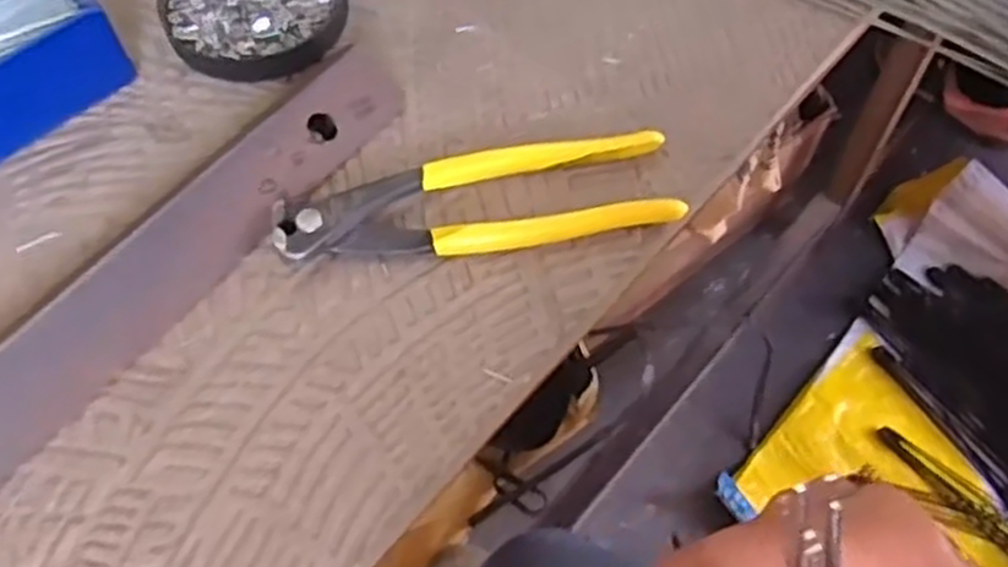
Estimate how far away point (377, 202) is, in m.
0.38
